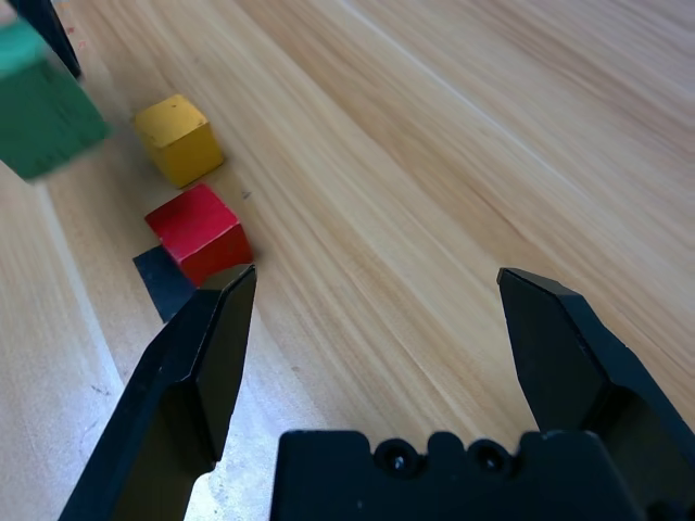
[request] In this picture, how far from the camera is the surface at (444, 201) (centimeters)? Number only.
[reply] 29.2
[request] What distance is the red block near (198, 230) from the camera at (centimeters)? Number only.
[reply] 23.0
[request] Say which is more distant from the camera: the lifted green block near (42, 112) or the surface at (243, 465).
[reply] surface at (243, 465)
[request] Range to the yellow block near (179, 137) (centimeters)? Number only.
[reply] 27.5
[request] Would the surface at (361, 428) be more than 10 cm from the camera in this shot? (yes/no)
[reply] yes
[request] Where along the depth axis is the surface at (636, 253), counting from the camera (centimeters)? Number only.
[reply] 26.6
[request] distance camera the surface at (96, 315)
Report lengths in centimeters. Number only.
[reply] 25.1
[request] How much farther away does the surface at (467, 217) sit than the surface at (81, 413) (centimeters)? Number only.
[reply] 6.4
